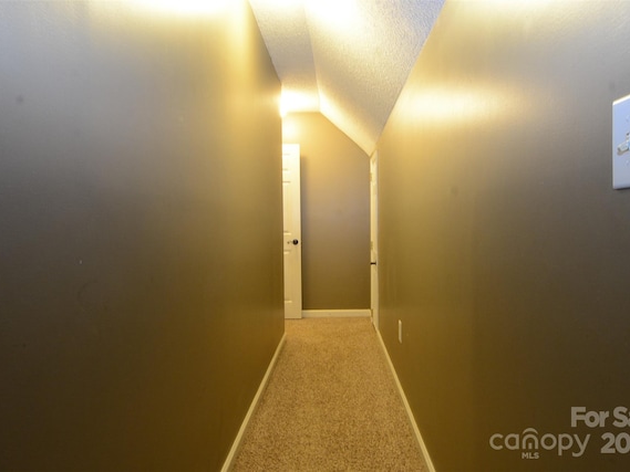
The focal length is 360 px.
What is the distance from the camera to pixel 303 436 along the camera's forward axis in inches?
77.6

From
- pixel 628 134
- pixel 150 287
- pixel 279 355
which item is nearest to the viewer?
pixel 628 134

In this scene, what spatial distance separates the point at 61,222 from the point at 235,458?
1534 mm

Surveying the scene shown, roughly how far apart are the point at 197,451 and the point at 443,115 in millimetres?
1514

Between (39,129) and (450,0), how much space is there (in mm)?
1267

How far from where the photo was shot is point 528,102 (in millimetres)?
752

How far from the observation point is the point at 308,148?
4379 millimetres

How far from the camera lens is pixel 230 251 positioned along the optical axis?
1.72 meters

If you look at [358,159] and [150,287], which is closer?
[150,287]

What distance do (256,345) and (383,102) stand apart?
1.81 m

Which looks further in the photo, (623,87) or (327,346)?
(327,346)

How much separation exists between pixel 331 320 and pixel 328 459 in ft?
8.26

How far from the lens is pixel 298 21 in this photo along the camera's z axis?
2327 millimetres

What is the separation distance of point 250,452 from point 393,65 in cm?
214

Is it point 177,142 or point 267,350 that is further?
point 267,350

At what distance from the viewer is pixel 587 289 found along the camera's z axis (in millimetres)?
588

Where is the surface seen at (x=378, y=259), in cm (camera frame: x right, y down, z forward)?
(61, 22, 341)

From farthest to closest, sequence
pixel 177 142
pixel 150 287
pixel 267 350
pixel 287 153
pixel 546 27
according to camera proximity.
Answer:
1. pixel 287 153
2. pixel 267 350
3. pixel 177 142
4. pixel 150 287
5. pixel 546 27

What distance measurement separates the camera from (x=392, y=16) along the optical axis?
4.95ft

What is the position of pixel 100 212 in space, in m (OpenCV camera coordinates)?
(-0.46, -0.05, 0.79)

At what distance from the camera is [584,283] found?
1.95ft

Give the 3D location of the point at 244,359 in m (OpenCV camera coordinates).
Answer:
(-0.38, 0.67, 1.97)

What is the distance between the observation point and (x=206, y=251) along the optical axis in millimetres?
1407
